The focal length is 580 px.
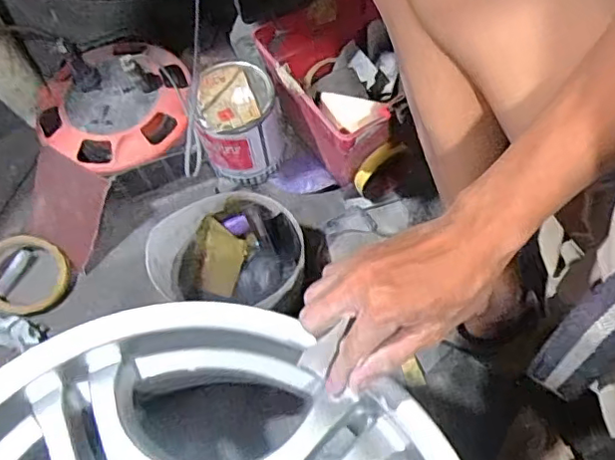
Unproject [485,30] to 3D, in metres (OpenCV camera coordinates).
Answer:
(0.127, -0.142, 0.396)

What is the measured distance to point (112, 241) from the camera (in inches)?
29.67

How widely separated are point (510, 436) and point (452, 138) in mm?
338

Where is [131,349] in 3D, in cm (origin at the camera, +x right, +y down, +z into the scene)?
(-15.0, 10.2, 50.7)

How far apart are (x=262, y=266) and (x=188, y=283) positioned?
0.087 meters

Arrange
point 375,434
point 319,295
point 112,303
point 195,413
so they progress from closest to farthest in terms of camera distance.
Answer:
point 319,295 → point 375,434 → point 195,413 → point 112,303

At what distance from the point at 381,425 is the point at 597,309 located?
196 millimetres

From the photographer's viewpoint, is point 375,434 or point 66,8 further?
point 66,8

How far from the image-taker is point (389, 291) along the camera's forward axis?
37.6 centimetres

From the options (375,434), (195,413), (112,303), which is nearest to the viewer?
(375,434)

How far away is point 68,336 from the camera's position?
0.481 metres

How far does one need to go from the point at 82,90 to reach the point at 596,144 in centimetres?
60.7

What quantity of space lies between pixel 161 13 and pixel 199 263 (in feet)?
1.457

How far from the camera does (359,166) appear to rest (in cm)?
70.3

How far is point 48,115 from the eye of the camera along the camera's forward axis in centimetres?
72.3

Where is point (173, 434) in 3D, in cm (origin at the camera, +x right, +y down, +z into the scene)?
(-13.9, 21.4, 62.7)

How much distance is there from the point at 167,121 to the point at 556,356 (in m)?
0.517

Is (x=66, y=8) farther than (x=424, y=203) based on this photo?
Yes

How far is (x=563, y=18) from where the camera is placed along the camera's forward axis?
38.7cm

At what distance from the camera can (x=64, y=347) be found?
1.581 feet

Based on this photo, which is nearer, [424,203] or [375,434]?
[375,434]

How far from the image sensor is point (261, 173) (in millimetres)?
754

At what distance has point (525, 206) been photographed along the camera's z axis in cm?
36.5
